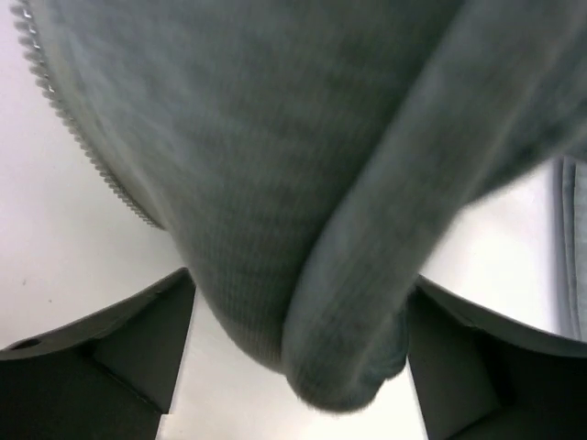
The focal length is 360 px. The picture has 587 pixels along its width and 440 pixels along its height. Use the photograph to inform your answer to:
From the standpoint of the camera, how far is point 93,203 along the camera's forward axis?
0.172m

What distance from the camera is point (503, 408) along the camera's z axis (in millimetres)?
74

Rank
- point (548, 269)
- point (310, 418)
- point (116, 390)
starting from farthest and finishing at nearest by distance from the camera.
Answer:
1. point (310, 418)
2. point (548, 269)
3. point (116, 390)

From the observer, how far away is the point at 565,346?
6.4 cm

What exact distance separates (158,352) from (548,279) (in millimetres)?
168

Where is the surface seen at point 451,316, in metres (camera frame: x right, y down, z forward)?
(0.039, 0.024, 0.092)

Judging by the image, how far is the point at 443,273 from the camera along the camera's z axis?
0.552 feet

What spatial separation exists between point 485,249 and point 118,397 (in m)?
0.151

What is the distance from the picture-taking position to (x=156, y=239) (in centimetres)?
17.8

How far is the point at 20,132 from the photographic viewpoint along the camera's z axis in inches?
6.25

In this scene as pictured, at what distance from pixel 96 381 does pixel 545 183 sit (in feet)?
0.552

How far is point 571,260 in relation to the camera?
0.520ft

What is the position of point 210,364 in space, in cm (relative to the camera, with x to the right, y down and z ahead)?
(-5.3, 8.3, 21.4)

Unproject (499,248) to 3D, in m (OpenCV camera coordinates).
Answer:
(0.089, 0.011, 0.160)

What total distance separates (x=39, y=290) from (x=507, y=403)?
229 mm

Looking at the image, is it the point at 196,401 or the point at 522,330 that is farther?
the point at 196,401

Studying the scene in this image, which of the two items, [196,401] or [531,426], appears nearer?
[531,426]

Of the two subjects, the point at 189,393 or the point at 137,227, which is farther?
the point at 189,393

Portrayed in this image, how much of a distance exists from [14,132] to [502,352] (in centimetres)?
20.1

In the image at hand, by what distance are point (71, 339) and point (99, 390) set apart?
0.046 ft

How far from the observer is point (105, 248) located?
0.183 metres

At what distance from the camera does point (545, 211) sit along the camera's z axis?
150mm

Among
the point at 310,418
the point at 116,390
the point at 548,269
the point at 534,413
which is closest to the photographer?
the point at 534,413
